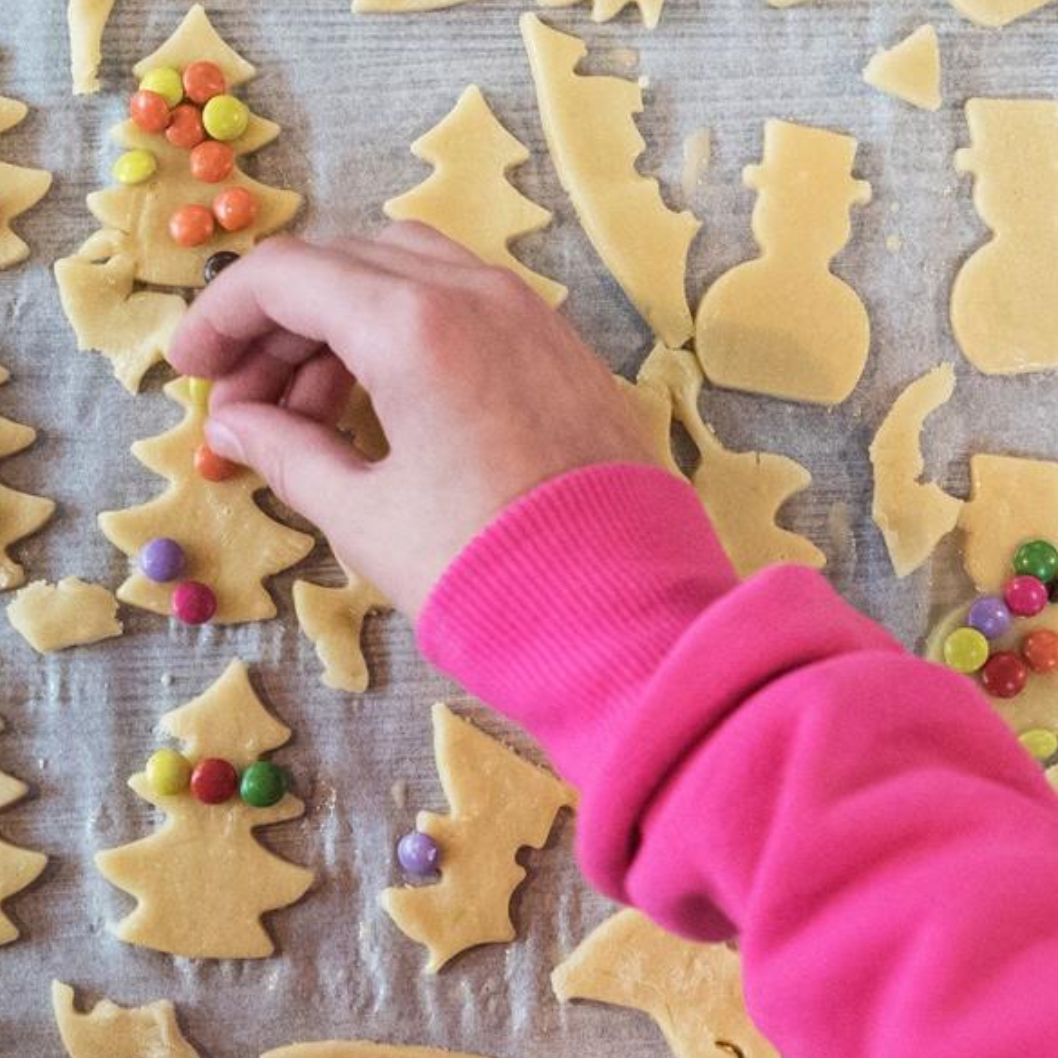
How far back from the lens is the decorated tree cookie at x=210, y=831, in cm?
47.6cm
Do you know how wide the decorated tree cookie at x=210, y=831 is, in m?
0.045m
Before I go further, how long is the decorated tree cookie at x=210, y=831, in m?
0.064m
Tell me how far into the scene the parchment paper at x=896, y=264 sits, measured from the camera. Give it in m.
0.494m
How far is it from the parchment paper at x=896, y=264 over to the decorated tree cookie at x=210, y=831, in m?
0.194m
